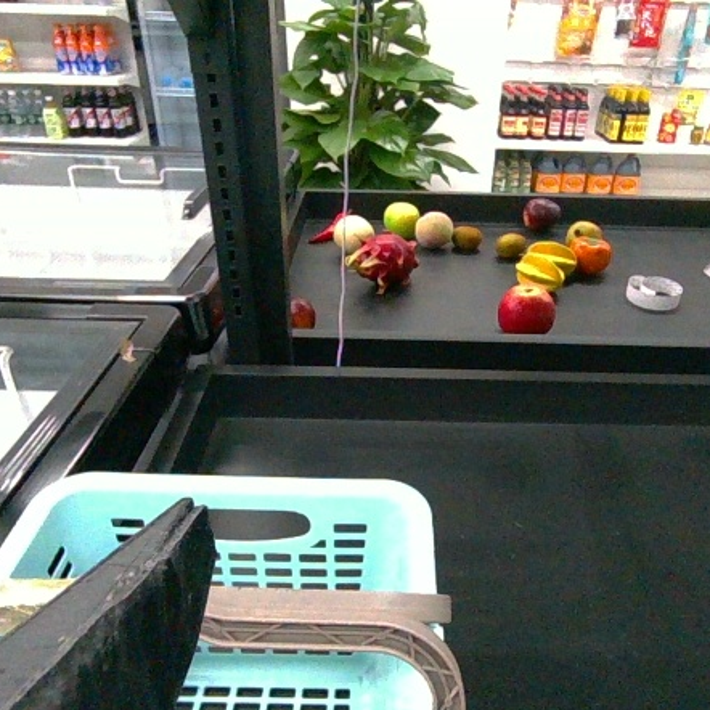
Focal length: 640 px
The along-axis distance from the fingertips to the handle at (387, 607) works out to 4.1 inches.
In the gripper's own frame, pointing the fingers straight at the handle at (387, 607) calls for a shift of 0.6 inches to the left and 5.3 inches down.
